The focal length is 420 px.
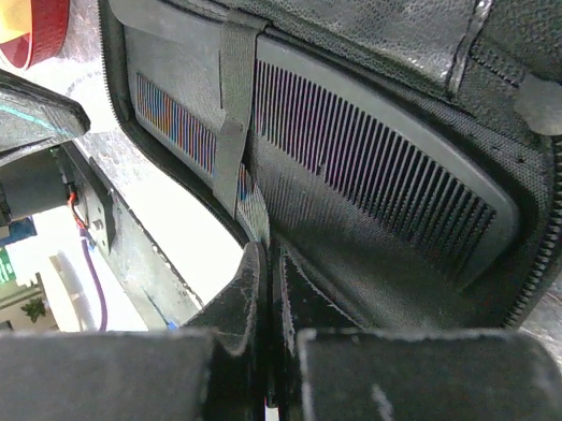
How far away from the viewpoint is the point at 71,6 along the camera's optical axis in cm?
28.2

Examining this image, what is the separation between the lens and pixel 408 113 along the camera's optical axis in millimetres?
95

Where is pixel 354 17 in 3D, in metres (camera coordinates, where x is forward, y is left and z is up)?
(0.099, -0.018, 0.046)

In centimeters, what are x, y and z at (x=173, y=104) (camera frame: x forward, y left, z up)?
(19.3, 5.0, 4.9)

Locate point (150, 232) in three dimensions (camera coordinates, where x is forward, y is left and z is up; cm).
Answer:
(30.4, 9.4, -1.6)

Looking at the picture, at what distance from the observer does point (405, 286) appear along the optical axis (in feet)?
0.39

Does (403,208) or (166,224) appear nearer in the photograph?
(403,208)

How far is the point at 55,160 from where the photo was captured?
1.267ft

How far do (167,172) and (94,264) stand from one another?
0.33 meters

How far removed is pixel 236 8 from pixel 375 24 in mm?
59

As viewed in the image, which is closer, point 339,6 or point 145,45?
point 339,6

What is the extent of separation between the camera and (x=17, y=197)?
369 millimetres

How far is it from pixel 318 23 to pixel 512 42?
5.1cm

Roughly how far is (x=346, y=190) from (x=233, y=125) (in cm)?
5.6

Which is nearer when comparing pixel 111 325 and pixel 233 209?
pixel 233 209

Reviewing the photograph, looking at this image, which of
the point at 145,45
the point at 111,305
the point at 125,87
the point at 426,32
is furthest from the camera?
the point at 111,305

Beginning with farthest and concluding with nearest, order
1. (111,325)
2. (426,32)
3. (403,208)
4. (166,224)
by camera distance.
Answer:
1. (111,325)
2. (166,224)
3. (403,208)
4. (426,32)

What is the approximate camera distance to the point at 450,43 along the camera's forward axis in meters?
0.08

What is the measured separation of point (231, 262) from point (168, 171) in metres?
0.06

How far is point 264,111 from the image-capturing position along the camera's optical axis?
0.14 metres

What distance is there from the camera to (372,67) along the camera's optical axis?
0.10m

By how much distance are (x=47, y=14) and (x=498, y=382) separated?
335mm

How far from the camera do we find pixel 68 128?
180mm
